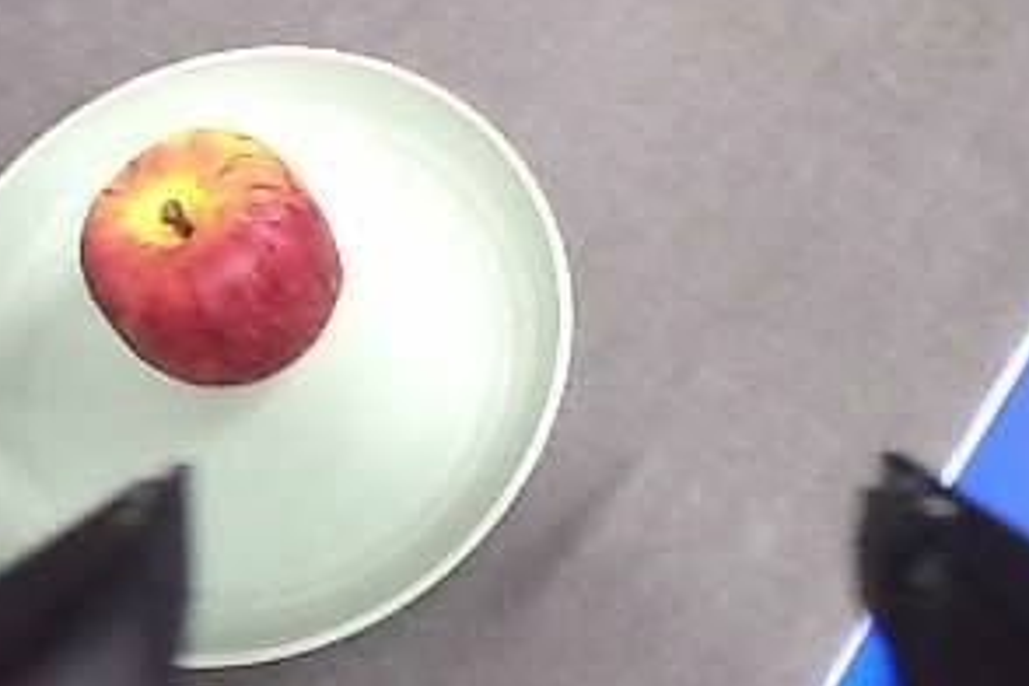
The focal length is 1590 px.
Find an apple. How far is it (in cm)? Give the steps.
Pixel: (211, 260)
Edges: (129, 165), (295, 354)
Apparent size = sqrt((295 - 129)^2 + (354 - 165)^2) = 252 px
Real size: about 7.4 cm
Distance from the camera = focal length * real size / apparent size = 1590 * 7.4 / 252 = 46.7 cm
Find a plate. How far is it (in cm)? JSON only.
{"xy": [351, 470], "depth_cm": 47.9}
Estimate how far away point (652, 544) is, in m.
0.465
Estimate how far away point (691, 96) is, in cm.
53.4
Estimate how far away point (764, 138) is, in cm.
52.4
